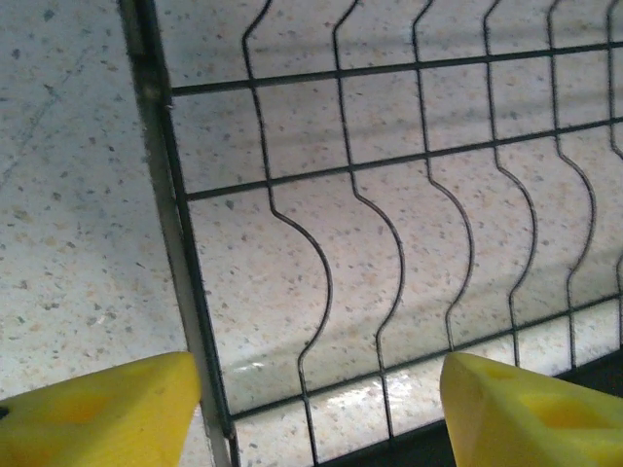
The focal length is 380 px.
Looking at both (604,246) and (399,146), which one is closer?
(399,146)

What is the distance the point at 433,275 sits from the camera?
0.646 feet

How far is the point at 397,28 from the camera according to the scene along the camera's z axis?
17.8cm

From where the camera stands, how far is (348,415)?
0.627 feet

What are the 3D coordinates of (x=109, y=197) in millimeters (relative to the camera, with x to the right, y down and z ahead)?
(-82, -15, 152)

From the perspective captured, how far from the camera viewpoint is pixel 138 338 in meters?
0.160

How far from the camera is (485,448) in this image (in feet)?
0.217

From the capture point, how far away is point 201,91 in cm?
15.8

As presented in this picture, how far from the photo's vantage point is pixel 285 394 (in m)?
0.181

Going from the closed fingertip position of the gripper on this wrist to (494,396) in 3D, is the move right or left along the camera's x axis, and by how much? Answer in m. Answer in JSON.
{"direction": "right", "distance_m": 0.032}

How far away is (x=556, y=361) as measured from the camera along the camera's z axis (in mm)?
226

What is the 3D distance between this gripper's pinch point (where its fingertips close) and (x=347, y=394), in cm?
10.9

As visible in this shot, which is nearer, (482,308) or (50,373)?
(50,373)

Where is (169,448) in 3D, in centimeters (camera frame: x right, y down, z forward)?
(-2.9, 4.4, 7.6)

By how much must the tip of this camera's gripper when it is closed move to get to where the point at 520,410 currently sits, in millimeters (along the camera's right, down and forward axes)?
(36, -3, -26)

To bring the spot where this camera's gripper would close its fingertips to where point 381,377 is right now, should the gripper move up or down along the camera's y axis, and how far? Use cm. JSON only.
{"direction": "down", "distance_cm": 4.0}

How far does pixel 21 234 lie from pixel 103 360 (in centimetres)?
6.0

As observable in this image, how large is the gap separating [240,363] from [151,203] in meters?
0.081

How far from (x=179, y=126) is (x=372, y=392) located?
15.7 centimetres

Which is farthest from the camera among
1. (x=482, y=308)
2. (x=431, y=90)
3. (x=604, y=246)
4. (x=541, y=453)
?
(x=604, y=246)

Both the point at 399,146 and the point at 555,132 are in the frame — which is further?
the point at 555,132

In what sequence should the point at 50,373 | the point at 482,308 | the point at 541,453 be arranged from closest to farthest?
the point at 541,453 < the point at 50,373 < the point at 482,308

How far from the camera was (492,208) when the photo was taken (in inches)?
7.98

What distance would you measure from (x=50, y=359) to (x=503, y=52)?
25.6cm

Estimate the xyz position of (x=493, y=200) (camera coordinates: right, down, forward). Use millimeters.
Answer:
(97, -17, 202)

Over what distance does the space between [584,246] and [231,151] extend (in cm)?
21.1

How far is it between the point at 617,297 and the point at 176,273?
261 millimetres
